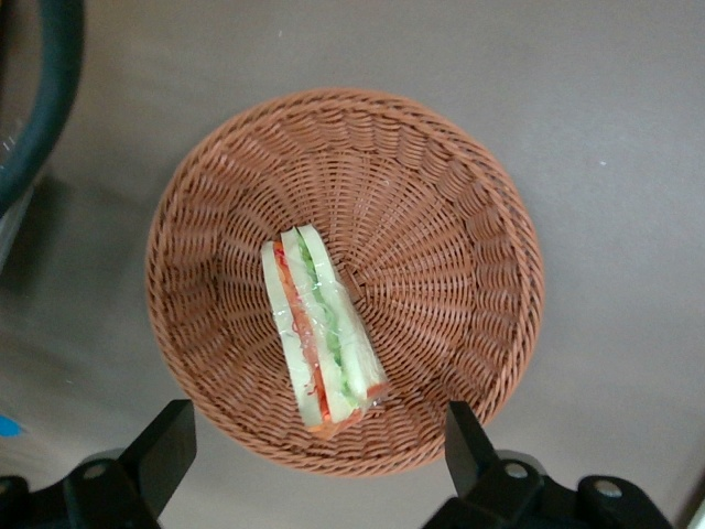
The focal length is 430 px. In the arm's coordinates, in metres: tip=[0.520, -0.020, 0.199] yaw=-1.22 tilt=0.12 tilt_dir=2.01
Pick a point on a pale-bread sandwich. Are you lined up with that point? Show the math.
Pale-bread sandwich: at (321, 332)
Where the gripper would land: (360, 311)
Error right in the picture ≈ -0.023 m
Error up in the picture ≈ -0.008 m
Picture right, in the arm's axes = (cos(yaw), sin(yaw)) = (cos(-1.22), sin(-1.22)) = (0.344, -0.939)
Picture up, in the arm's axes = (-sin(yaw), cos(yaw)) = (0.939, 0.344)
Move = error right × picture right + error up × picture up = -0.023 × (0.344, -0.939) + (-0.008) × (0.939, 0.344) = (-0.015, 0.019) m
Target = tip + move = (0.520, -0.020) + (-0.015, 0.019) = (0.505, -0.001) m
Distance to move = √((-0.015)² + 0.019²) = 0.024 m
Lined up (within 0.02 m)? 0.024 ≥ 0.02, so no
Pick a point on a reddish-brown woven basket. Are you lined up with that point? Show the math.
Reddish-brown woven basket: at (441, 220)
Where the gripper would land: (360, 311)
Error right in the picture ≈ 0.058 m
Error up in the picture ≈ 0.059 m
Picture right, in the arm's axes = (cos(yaw), sin(yaw)) = (cos(-1.22), sin(-1.22)) = (0.344, -0.939)
Picture up, in the arm's axes = (-sin(yaw), cos(yaw)) = (0.939, 0.344)
Move = error right × picture right + error up × picture up = 0.058 × (0.344, -0.939) + 0.059 × (0.939, 0.344) = (0.075, -0.034) m
Target = tip + move = (0.520, -0.020) + (0.075, -0.034) = (0.595, -0.054) m
Distance to move = √(0.075² + (-0.034)²) = 0.082 m
Lined up (within 0.02 m)? 0.082 ≥ 0.02, so no
